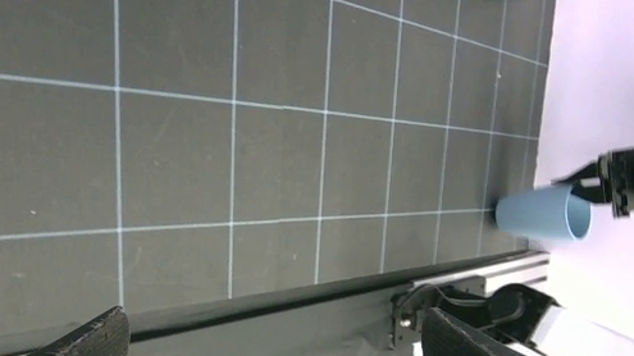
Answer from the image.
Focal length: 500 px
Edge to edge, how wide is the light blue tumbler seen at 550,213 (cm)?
about 7.0 cm
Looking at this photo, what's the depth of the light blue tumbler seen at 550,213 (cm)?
about 66.0 cm
